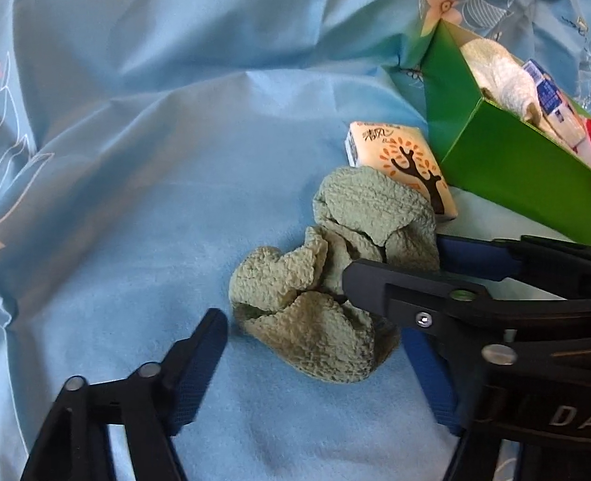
Measured in 3D, the distance from the green box at pixel (518,164) to the blue bedsheet at pixel (155,127) is 23.7 cm.
In this image, the depth of point (216,436) is roughly 10.0 cm.
The estimated depth of the green box at pixel (518,164) from the camera is 14.0 cm.
From the viewpoint of this photo, the crumpled green cloth at pixel (322,276) is 11.7 cm away.
The estimated depth of the blue bedsheet at pixel (155,127) from the camera is 15.9 cm.
The Euclidean distance from the crumpled green cloth at pixel (322,276) to point (216,436) measures 8.6 cm.
